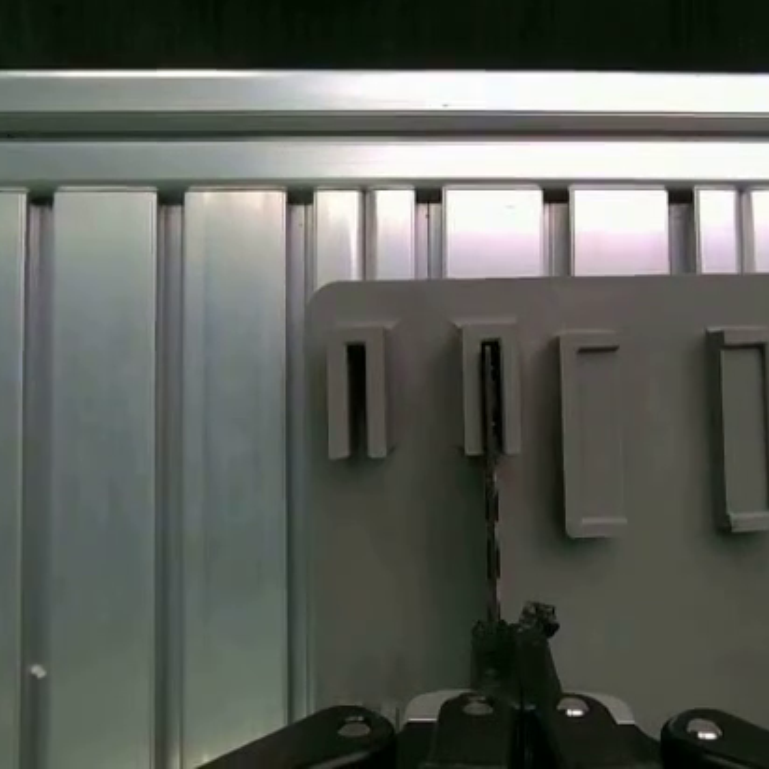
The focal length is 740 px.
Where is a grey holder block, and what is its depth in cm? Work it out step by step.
Position in the image: (747, 396)
Edges: (745, 326), (752, 530)
Span in the image = sqrt((752 - 745)^2 + (530 - 326)^2) = 204 px
Physical span ≈ 5.8 cm
Depth = focal length * physical span / span in the image = 740 * 5.8 / 204 = 21.0 cm
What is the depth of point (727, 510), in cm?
21.2
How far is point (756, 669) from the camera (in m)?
0.22
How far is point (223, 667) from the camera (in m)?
0.22
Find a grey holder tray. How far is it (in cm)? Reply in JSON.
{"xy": [747, 553], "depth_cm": 22.1}
